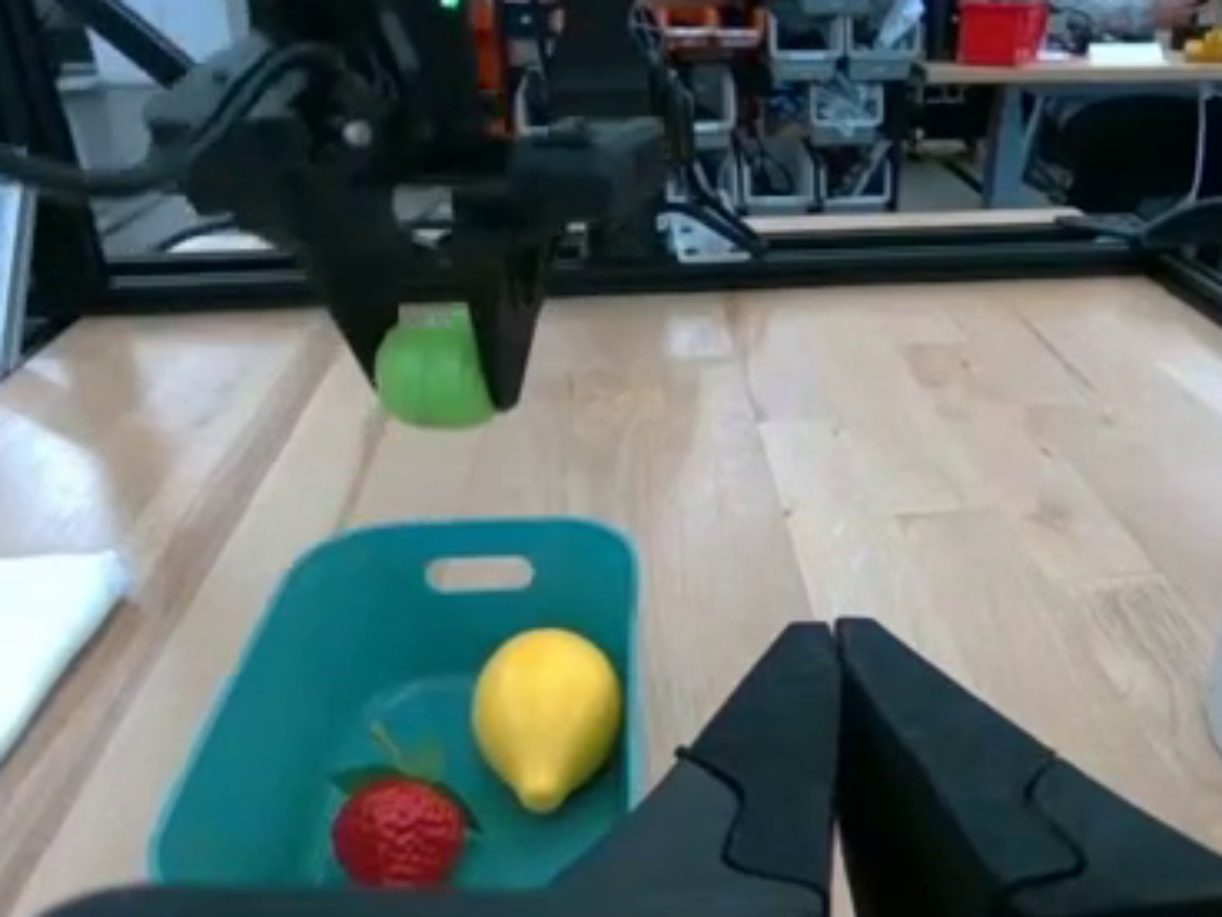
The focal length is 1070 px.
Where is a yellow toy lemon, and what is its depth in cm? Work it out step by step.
Pixel: (552, 689)
Opposite edges: (489, 763), (605, 659)
Size in the image = √((605 − 489)² + (763 − 659)²) = 156 px
Real size ≈ 4.4 cm
Depth = focal length × real size ÷ size in the image = 1070 × 4.4 ÷ 156 = 30.2 cm
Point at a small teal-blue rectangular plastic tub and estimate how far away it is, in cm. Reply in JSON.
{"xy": [373, 642], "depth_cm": 34.5}
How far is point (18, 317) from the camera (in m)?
0.638
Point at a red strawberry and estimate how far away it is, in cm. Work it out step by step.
Pixel: (403, 818)
Opposite edges: (333, 828), (466, 828)
Size in the image = 466 − 333 = 133 px
Real size ≈ 3.4 cm
Depth = focal length × real size ÷ size in the image = 1070 × 3.4 ÷ 133 = 27.4 cm
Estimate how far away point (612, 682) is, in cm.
32.1
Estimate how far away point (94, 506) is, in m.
0.483
